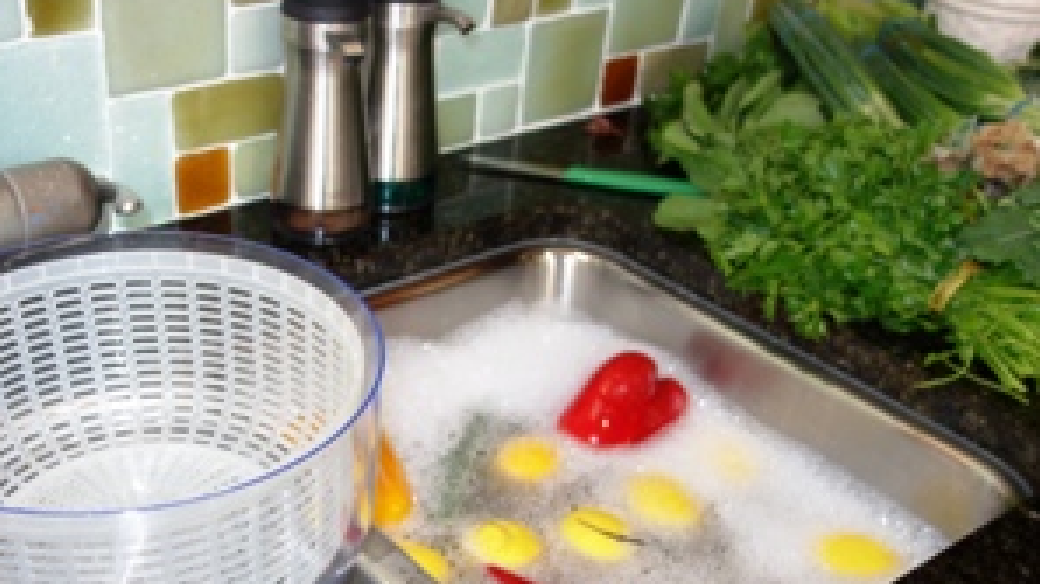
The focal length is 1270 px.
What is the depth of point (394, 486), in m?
0.94
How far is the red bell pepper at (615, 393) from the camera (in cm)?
103.9
